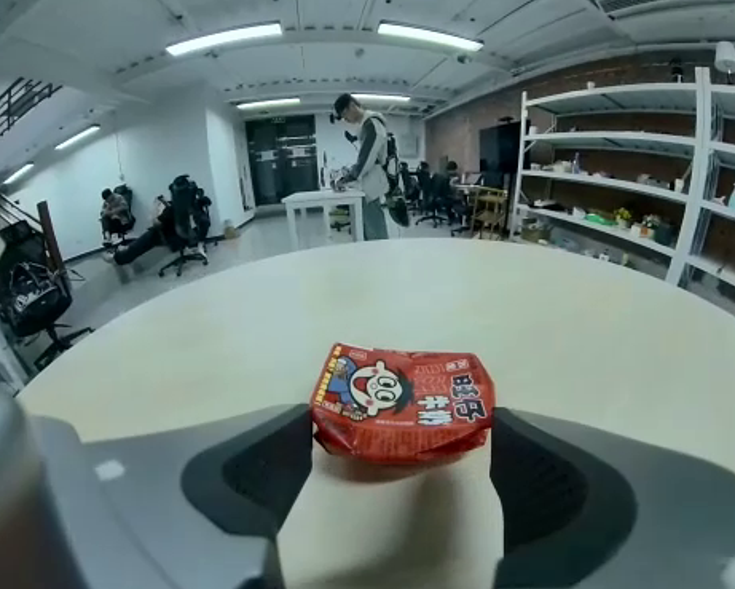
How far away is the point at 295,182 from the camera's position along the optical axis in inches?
230.03

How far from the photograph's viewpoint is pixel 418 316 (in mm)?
226

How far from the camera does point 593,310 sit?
19.9cm

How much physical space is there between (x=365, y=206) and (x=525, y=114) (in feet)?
7.46

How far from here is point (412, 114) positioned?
500.1 centimetres

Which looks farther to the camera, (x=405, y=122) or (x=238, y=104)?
(x=405, y=122)

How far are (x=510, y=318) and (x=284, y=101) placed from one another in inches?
221.37

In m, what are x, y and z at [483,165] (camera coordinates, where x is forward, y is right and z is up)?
(3.206, 1.771, 2.042)

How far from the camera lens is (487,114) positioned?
341.5cm

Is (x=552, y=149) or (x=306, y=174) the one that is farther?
(x=306, y=174)

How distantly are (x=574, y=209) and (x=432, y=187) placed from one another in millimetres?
2364

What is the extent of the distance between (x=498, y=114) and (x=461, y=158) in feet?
4.50

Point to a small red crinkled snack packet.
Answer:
(404, 401)

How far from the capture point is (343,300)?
26.6 cm

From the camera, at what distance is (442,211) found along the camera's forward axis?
169.88 inches

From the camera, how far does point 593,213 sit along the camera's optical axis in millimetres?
1733

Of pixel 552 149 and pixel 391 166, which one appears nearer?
pixel 391 166

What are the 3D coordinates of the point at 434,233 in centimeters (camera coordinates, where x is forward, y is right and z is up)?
(353.6, 101.8, 94.0)
